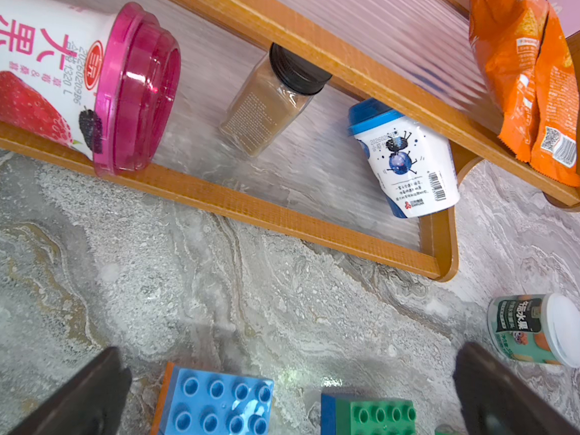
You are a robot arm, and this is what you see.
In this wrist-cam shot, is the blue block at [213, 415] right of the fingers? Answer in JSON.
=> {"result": false}
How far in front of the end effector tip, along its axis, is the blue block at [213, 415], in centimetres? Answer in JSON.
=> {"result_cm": 5.4}
